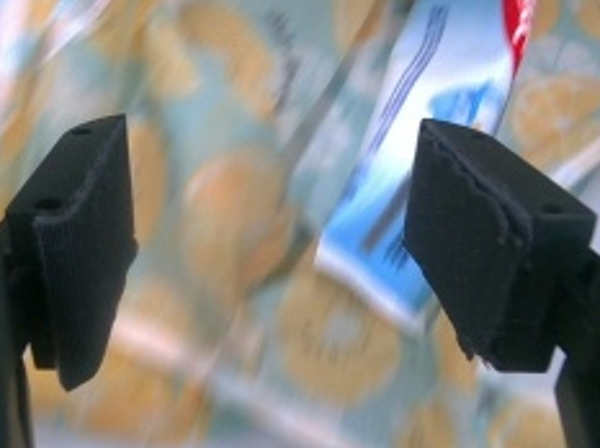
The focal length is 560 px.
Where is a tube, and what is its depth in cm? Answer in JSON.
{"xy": [433, 73], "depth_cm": 20.5}
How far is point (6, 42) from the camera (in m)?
0.226
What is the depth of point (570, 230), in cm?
7.7
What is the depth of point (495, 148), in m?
0.098
